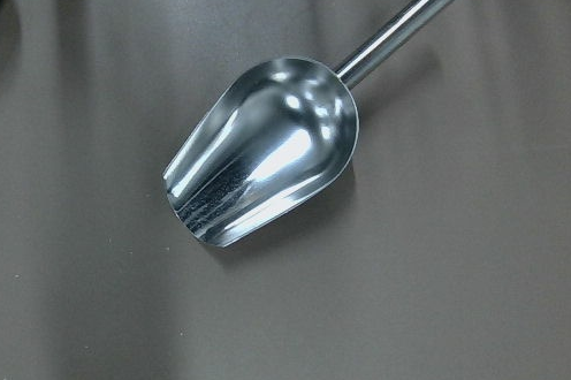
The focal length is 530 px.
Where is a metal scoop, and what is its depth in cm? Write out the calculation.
Position in the image: (276, 139)
Edges: (273, 60), (356, 143)
Apparent span = sqrt((356 - 273)^2 + (143 - 60)^2) = 117 px
True span ≈ 7.9 cm
Depth = focal length * true span / apparent span = 530 * 7.9 / 117 = 35.8 cm
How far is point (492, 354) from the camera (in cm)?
37.2
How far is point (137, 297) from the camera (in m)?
0.390
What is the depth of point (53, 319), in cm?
39.1
